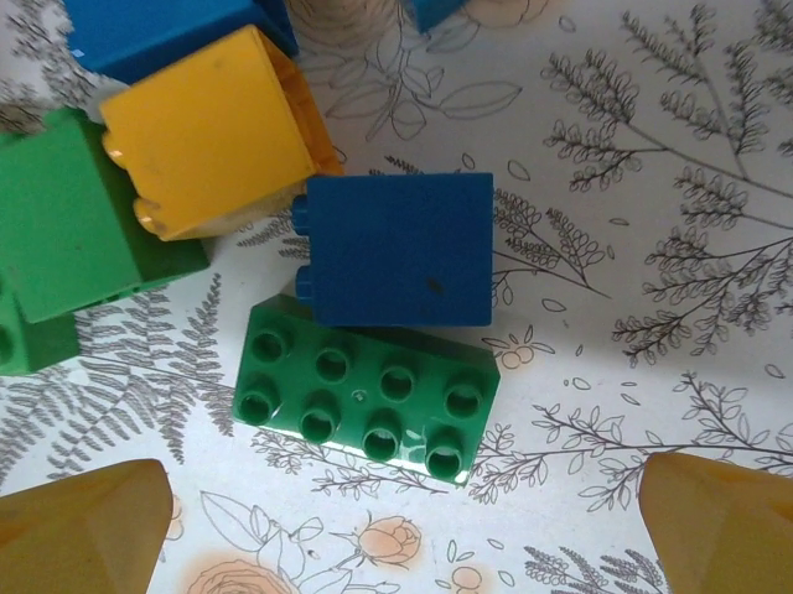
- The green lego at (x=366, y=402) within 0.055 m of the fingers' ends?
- Yes.
